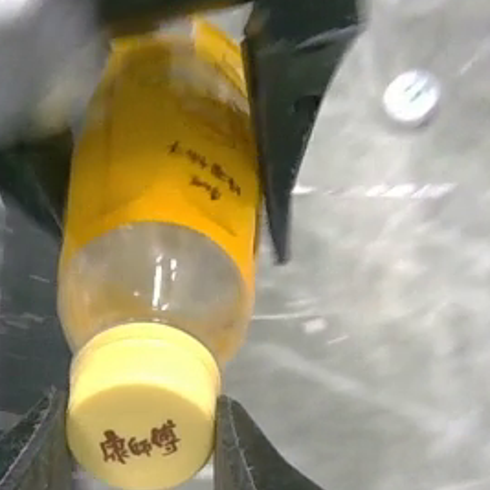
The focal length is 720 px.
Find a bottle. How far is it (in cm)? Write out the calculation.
Position in the image: (162, 195)
Edges: (63, 249), (254, 261)
Size in pixels = sqrt((254 - 63)**2 + (261 - 249)**2) = 191 px
Actual size ~ 4.6 cm
Distance from the camera = focal length * actual size / size in pixels = 720 * 4.6 / 191 = 17.3 cm
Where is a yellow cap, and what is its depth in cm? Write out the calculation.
Position in the image: (145, 382)
Edges: (68, 400), (213, 413)
Size in pixels = sqrt((213 - 68)**2 + (413 - 400)**2) = 146 px
Actual size ~ 2.8 cm
Distance from the camera = focal length * actual size / size in pixels = 720 * 2.8 / 146 = 13.8 cm
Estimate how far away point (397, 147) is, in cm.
44.2
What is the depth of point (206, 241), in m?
0.17
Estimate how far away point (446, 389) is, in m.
0.41
